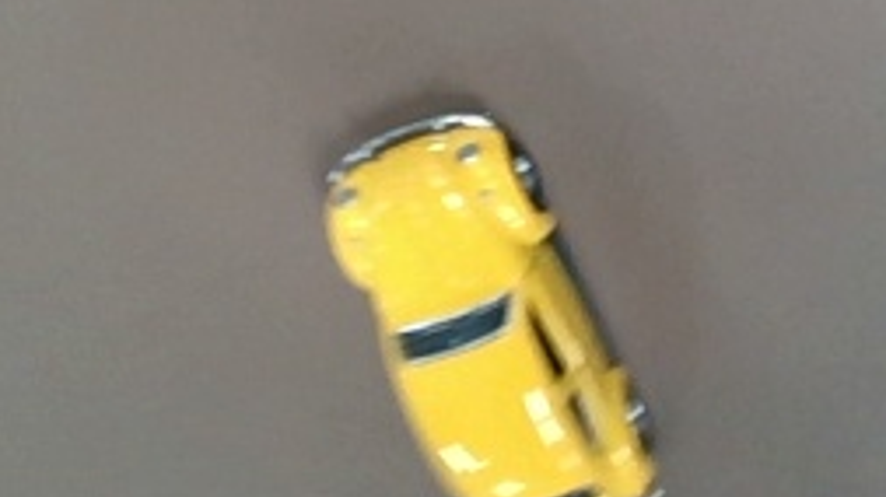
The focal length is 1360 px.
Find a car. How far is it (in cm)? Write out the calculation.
Position in the image: (534, 425)
Opposite edges: (393, 382), (585, 296)
Size in pixels = sqrt((585 - 393)^2 + (382 - 296)^2) = 210 px
Physical size ≈ 4.9 cm
Distance from the camera = focal length * physical size / size in pixels = 1360 * 4.9 / 210 = 31.7 cm
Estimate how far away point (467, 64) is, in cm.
31.2
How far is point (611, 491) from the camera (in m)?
0.314
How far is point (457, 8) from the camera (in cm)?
30.8
